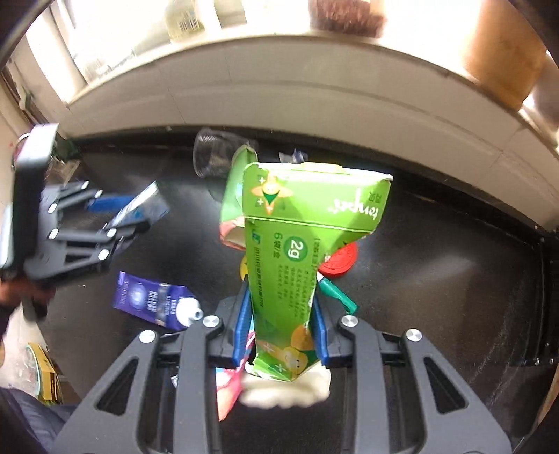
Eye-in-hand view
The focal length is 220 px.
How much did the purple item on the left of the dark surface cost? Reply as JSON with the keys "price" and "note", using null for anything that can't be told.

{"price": null, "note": "The price can't be told from the photo."}

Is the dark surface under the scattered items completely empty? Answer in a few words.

No, it has items on it.

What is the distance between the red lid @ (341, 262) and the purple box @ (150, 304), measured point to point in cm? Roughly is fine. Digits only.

22

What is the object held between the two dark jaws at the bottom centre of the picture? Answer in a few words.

A green printed package

